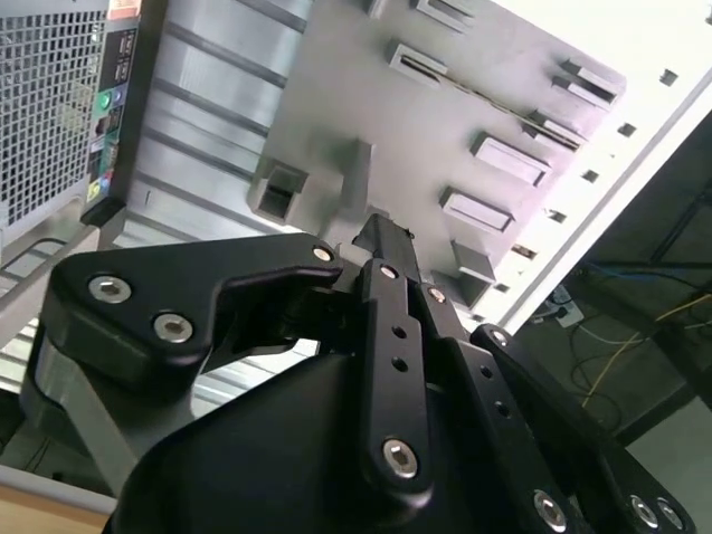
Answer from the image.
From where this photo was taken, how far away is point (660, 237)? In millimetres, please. Approximately 1236 mm
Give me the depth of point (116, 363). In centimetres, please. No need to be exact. Approximately 7 cm
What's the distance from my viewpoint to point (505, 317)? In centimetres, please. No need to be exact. Approximately 42 cm
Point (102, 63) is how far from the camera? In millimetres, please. Approximately 261 mm
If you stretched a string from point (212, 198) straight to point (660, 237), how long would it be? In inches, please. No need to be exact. Approximately 51 in
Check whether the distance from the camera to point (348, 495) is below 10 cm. Yep
